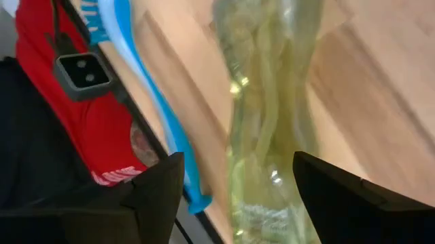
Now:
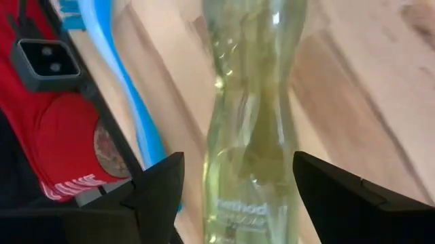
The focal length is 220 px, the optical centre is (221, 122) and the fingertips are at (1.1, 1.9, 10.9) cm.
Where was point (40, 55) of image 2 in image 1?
[76, 67]
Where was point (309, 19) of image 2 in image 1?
[327, 16]
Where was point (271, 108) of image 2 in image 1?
[289, 109]
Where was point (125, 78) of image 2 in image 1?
[150, 83]
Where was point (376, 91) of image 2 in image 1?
[406, 89]
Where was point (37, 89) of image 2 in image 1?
[78, 99]
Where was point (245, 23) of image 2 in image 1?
[257, 34]
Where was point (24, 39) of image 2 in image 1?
[62, 56]
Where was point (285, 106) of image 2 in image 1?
[305, 105]
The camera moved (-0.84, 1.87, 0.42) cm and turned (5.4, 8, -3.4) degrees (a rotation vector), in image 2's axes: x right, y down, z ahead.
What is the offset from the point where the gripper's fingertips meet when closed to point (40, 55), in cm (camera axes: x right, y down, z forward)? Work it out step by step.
Match in image 1: (76, 67)
Lens distortion: small
With the camera's turn undone = (76, 67) rotated by (-5.4, -8, 3.4) degrees = (35, 74)
Disparity in y = 74 - 55 = 19 px
Pixels from centre = 74 - 122 = -48 px
Depth = (focal length * move down - pixels from centre * move ahead) / disparity = (220 * 1.87 - (-48) * 0.42) / 19 = (411.4 - (-20.16)) / 19 = 431.56 / 19 = 22.7 cm
Right of the camera ≈ -18.9 cm
Down from the camera ≈ -7.1 cm
From the fingertips = (right, down, depth) - fingertips = (-18.9, -7.1, 22.7) - (1.1, 1.9, 10.9) = (-20.0, -9.0, 11.8) cm
Between the fingers? no
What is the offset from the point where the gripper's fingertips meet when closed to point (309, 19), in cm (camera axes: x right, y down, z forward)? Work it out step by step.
Match in image 1: (327, 16)
Lens distortion: small
With the camera's turn undone = (327, 16) rotated by (-5.4, -8, 3.4) degrees = (293, 50)
Disparity in y = 50 - 19 = 31 px
Pixels from centre = 50 - 122 = -72 px
Depth = (focal length * move down - pixels from centre * move ahead) / disparity = (220 * 1.87 - (-72) * 0.42) / 31 = (411.4 - (-30.24)) / 31 = 441.64 / 31 = 14.2 cm
Right of the camera = (x - centre x) * depth / focal length = (309 - 221) * 14.2 / 220 = 5.7 cm
Down from the camera = (y - centre y) * depth / focal length = (19 - 122) * 14.2 / 220 = -6.6 cm
From the fingertips = (right, down, depth) - fingertips = (5.7, -6.6, 14.2) - (1.1, 1.9, 10.9) = (4.6, -8.5, 3.3) cm
Between the fingers? no
